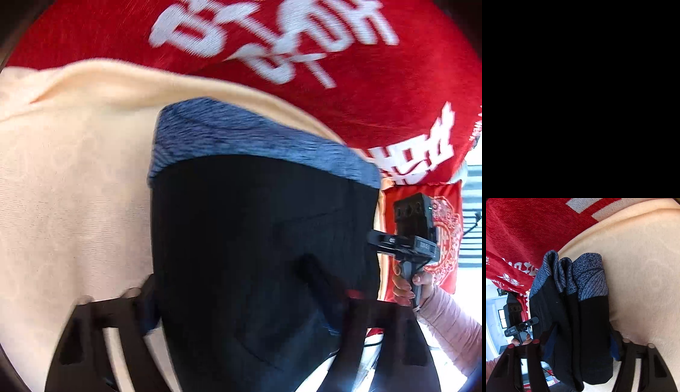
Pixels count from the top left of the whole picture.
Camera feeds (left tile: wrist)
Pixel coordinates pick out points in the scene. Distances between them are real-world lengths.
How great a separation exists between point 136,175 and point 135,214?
0.028m

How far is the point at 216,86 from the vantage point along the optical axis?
0.442 feet

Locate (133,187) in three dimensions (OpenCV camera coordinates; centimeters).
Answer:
(-7.7, -1.3, 11.6)

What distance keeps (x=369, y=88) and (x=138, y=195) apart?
233mm

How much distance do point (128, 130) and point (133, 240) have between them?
0.081 meters

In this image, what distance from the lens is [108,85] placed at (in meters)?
0.094

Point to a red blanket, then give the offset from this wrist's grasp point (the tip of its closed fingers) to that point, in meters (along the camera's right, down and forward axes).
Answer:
(301, 60), offset (0.049, -0.154, -0.017)

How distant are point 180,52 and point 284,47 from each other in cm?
8.0

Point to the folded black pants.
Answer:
(256,241)

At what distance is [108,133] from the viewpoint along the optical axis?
104mm

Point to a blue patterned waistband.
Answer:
(250, 142)

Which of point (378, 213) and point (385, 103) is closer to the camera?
point (385, 103)

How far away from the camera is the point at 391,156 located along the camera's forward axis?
26.5cm

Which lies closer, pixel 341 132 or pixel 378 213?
pixel 341 132

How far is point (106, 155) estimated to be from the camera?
104mm

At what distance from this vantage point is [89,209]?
9.6cm

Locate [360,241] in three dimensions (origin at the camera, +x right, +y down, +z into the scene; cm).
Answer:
(13.0, 3.9, 17.3)

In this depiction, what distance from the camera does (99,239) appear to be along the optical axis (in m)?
0.099

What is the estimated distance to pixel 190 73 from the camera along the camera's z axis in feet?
0.401

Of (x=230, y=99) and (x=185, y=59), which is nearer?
(x=185, y=59)

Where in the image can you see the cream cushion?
(69,196)
